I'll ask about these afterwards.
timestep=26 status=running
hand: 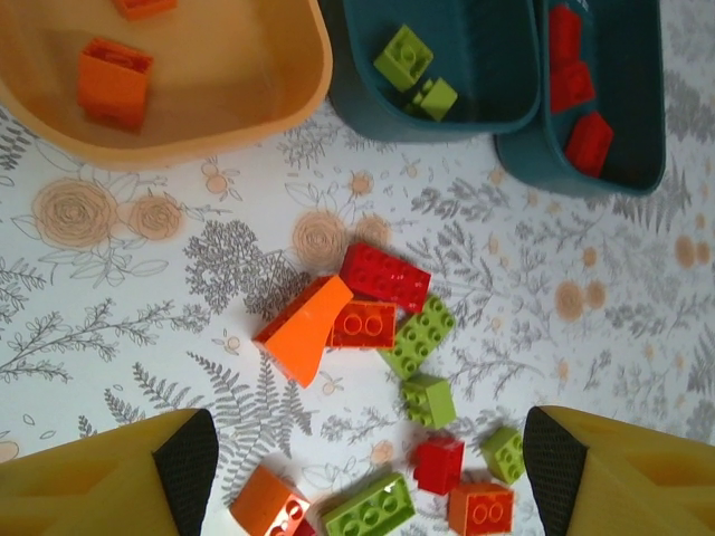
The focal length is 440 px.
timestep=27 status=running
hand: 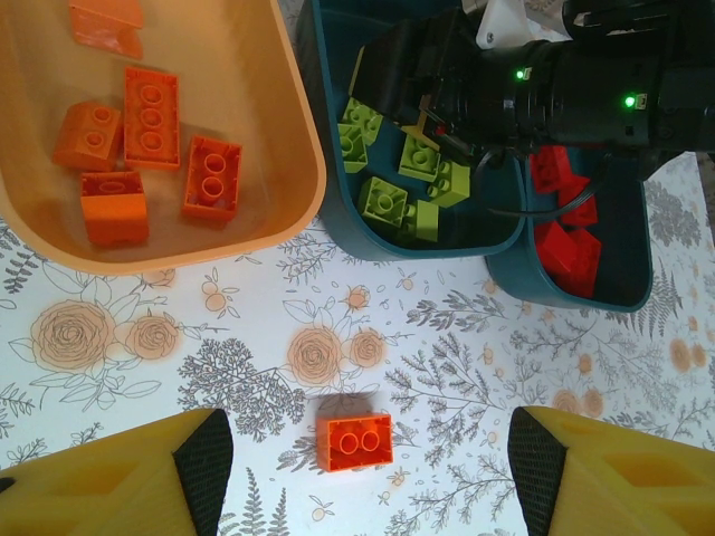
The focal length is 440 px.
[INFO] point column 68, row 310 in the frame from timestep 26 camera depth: 23.8 centimeters.
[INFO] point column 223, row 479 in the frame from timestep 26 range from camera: 26.7 centimeters.
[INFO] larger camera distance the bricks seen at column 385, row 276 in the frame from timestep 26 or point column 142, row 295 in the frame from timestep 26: The bricks seen at column 385, row 276 in the frame from timestep 26.
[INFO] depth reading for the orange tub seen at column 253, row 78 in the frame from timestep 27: 30.8 centimeters.
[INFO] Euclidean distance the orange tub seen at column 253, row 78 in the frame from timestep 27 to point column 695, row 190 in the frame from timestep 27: 63.7 centimeters.
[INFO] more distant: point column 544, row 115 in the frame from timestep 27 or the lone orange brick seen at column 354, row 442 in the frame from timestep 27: The lone orange brick seen at column 354, row 442 in the frame from timestep 27.
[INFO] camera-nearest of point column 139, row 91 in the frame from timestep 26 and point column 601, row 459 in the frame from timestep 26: Point column 601, row 459 in the frame from timestep 26.
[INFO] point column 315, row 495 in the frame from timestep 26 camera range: 29.2 centimeters.
